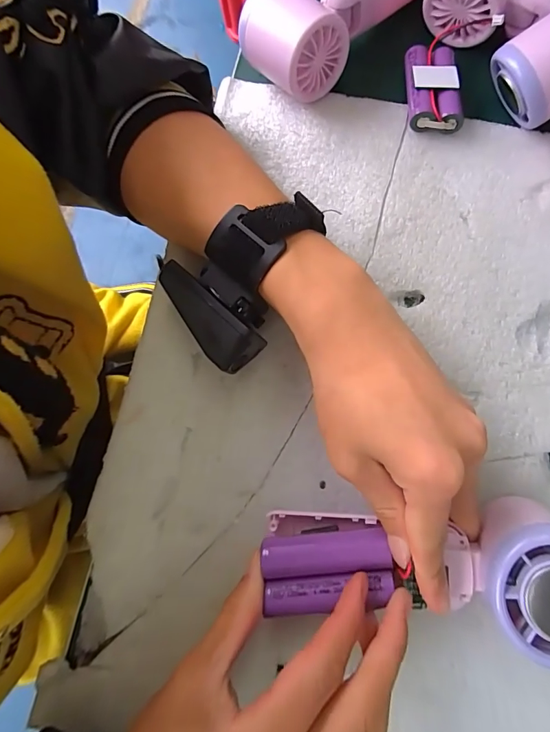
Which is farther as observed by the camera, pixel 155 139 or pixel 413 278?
pixel 413 278

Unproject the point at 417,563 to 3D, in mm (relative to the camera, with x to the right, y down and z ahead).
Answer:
(68, 88, 191)

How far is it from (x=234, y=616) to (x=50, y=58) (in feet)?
0.900

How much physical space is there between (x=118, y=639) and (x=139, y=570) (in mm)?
37

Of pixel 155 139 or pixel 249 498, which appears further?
pixel 249 498

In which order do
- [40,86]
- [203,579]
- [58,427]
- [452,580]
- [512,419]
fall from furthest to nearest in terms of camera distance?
1. [58,427]
2. [203,579]
3. [512,419]
4. [452,580]
5. [40,86]

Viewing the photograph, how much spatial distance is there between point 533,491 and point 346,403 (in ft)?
0.452

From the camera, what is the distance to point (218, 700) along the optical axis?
188 millimetres

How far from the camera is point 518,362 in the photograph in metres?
0.229

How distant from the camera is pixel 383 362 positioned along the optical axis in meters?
0.175

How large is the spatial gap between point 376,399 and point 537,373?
0.424 feet

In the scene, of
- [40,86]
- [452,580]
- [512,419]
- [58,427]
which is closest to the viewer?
[40,86]

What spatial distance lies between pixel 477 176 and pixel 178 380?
0.238 meters

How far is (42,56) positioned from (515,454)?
0.319 meters

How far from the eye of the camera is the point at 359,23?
23.8cm

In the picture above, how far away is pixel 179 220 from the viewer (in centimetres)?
22.0

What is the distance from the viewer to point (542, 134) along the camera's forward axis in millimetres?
229

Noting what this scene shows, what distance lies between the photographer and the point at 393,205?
0.242 meters

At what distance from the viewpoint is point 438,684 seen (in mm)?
234

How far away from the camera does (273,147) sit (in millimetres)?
260

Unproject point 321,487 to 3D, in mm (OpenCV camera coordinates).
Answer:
(31, 69, 248)

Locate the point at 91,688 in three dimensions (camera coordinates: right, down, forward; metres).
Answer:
(-0.094, 0.170, 0.265)

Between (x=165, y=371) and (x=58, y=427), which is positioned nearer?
(x=165, y=371)
